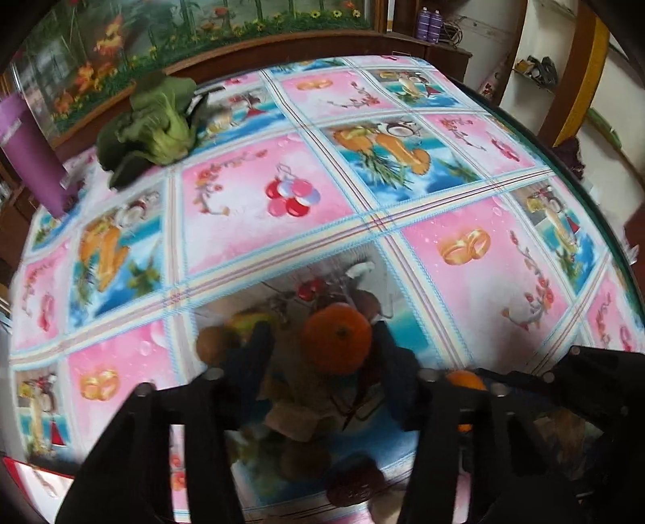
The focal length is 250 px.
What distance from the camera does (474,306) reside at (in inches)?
5.33

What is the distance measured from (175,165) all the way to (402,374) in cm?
26.5

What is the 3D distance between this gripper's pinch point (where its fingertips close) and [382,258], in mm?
60

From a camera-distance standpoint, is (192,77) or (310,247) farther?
(192,77)

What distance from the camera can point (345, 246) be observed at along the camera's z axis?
0.157 m

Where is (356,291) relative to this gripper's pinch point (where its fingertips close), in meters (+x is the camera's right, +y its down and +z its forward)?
(0.021, -0.020, 0.012)

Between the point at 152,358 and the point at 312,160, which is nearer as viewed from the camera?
the point at 152,358

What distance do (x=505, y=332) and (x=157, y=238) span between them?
263 mm

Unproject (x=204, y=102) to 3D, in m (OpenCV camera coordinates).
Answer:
(-0.129, -0.183, 0.211)

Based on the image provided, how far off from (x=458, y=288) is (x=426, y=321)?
0.110 feet

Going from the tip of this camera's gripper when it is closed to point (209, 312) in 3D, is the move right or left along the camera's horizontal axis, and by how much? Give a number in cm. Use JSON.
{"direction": "left", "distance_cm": 6.6}

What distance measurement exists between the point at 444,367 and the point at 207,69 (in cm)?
113.3

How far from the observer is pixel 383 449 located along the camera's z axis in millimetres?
99

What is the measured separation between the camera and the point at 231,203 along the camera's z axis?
0.586ft

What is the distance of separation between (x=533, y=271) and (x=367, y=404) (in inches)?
6.55

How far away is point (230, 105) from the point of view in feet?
0.874

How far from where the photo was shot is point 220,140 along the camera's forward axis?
227 millimetres

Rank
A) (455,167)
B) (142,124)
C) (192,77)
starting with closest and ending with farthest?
(142,124)
(455,167)
(192,77)

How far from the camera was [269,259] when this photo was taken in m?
0.154

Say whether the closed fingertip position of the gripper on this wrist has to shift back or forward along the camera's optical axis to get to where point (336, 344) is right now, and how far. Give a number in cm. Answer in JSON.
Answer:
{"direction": "back", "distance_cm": 3.0}

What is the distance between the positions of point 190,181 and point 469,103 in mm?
432

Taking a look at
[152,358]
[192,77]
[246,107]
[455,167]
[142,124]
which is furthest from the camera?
[192,77]

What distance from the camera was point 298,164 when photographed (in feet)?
0.652

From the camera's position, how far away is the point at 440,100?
0.286m

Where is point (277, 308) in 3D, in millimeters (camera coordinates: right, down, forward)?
(-24, 24, 138)

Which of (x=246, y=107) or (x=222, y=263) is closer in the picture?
(x=222, y=263)

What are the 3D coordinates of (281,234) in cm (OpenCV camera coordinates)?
(-2.5, -2.1, 16.3)
